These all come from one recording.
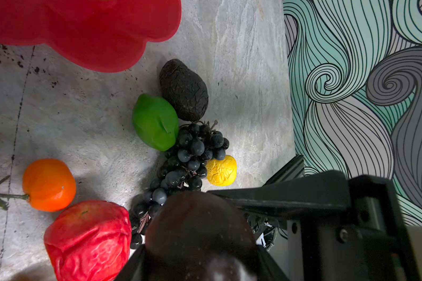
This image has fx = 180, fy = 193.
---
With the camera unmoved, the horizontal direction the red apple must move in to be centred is right.
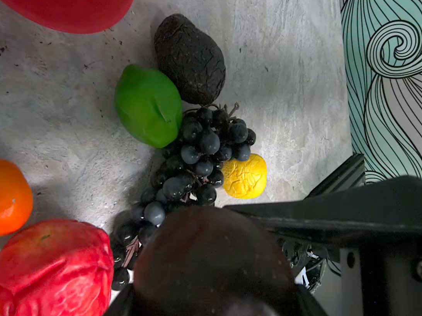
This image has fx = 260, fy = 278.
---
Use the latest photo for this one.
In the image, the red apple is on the left.
